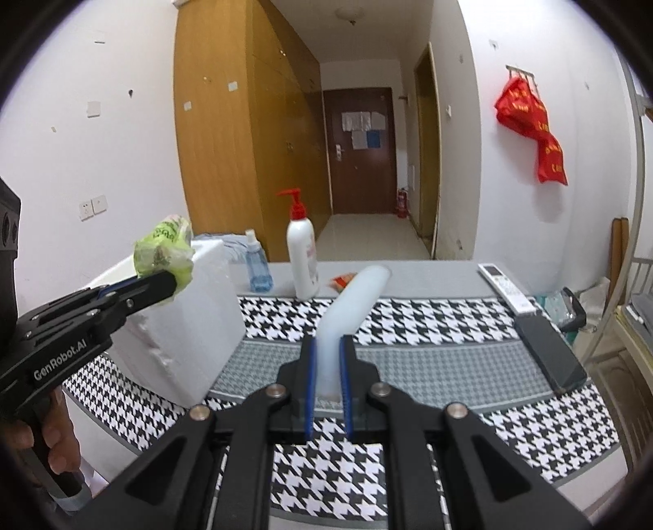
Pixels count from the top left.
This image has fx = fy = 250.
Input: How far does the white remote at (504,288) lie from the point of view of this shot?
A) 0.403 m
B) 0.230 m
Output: A
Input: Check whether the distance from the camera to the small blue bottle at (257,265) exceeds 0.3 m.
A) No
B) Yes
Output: B
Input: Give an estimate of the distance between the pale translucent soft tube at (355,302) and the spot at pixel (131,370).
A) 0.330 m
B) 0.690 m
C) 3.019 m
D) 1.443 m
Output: A
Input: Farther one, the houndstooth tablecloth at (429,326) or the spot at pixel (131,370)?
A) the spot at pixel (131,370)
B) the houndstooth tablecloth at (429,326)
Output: B
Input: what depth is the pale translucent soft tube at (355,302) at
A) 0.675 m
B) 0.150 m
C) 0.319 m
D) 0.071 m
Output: B
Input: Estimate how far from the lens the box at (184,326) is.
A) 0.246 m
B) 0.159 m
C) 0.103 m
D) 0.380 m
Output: A
